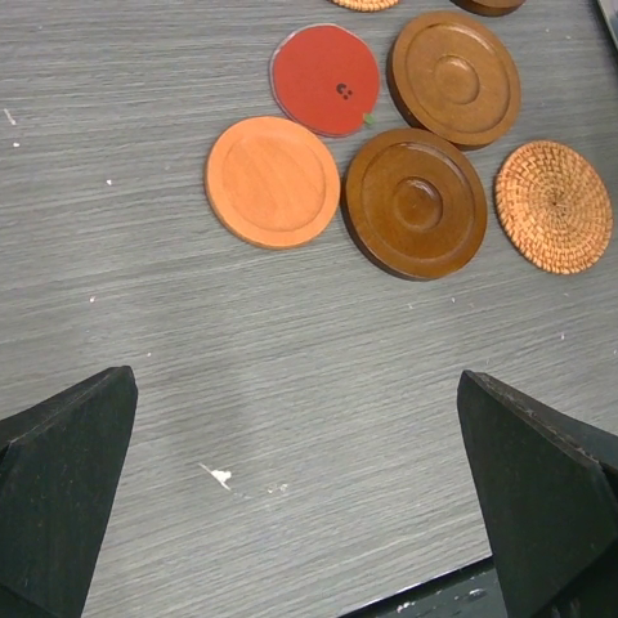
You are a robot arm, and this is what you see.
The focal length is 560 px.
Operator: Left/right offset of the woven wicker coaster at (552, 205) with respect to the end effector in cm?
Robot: right 19.6
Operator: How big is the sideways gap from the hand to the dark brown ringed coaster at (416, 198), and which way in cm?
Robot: right 8.3
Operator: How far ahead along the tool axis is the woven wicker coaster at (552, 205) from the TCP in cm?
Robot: 25.5
